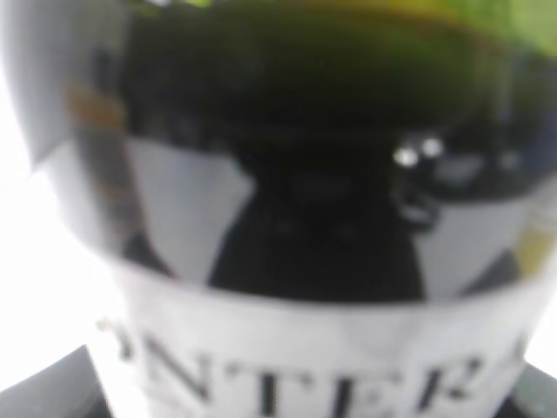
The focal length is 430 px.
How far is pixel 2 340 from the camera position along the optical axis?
0.553ft

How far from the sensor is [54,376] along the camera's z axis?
0.232ft

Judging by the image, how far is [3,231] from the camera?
22.0 cm

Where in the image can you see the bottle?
[296, 174]

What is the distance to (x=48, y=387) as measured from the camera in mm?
68
